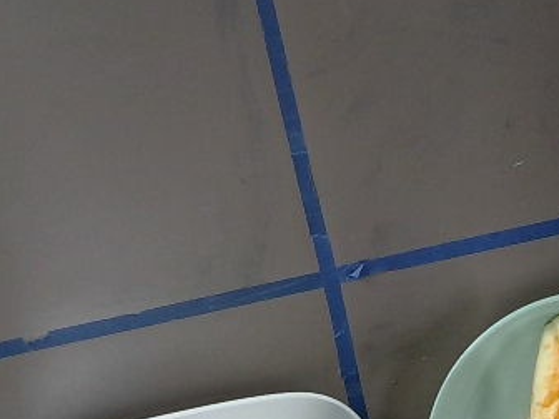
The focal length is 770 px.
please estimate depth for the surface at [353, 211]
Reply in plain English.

From where the picture was taken, the surface at [353, 211] is about 46.5 centimeters away.

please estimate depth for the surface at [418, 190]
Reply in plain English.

From where the picture was taken, the surface at [418, 190] is about 46.0 centimeters away.

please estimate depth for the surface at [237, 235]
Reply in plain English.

From where the picture was taken, the surface at [237, 235] is about 47.4 centimeters away.

